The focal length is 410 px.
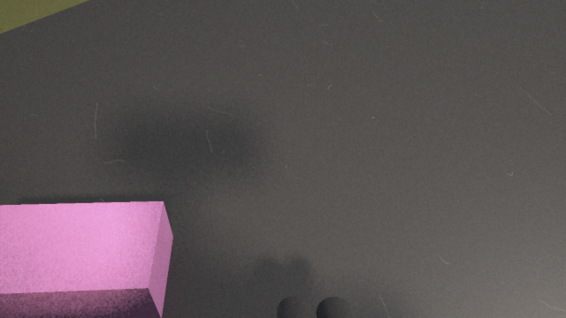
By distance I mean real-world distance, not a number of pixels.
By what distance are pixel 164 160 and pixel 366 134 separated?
0.118 meters

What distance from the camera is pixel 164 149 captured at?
0.753 ft

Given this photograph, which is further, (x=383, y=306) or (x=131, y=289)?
(x=383, y=306)

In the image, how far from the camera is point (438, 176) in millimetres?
224

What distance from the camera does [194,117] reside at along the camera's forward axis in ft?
0.817

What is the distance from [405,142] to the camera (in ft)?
0.792

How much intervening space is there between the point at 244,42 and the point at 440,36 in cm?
15.8

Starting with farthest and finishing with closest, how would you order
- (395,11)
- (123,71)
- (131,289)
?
(395,11) > (123,71) > (131,289)

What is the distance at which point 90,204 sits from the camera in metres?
0.169

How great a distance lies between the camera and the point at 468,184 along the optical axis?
0.221 meters

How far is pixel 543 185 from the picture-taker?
222 mm

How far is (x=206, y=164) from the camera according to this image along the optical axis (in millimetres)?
223

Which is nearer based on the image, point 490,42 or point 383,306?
point 383,306

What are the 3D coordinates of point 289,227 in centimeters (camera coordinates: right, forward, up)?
(0.3, 19.7, -3.3)

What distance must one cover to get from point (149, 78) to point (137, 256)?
0.157 metres

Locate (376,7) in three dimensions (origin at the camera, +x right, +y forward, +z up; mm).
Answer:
(82, 361, 134)

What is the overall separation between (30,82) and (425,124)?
10.06 inches
